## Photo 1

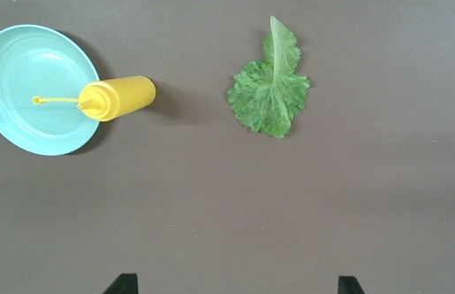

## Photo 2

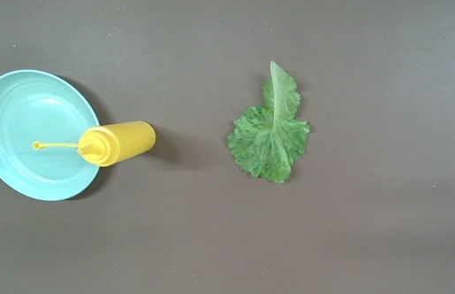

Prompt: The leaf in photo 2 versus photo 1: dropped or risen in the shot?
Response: dropped

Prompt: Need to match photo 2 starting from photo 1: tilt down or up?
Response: up

